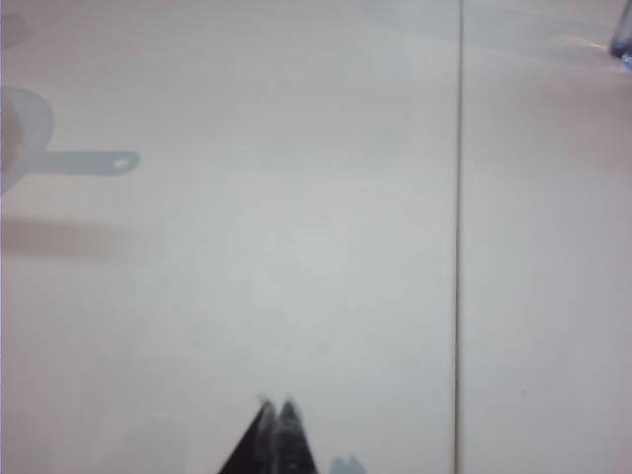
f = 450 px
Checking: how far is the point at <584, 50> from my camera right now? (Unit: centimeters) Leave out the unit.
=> 31.0
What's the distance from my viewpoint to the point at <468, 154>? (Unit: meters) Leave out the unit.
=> 0.249
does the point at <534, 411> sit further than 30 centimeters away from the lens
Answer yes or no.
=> no
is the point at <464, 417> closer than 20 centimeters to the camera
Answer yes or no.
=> yes
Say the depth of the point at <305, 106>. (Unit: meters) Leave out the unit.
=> 0.289
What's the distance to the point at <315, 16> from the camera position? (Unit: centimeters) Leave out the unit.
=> 36.8
